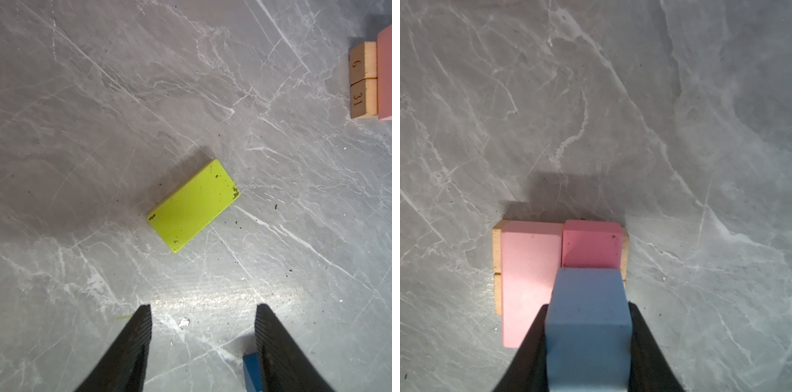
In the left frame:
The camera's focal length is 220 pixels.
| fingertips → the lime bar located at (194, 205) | 7 cm |
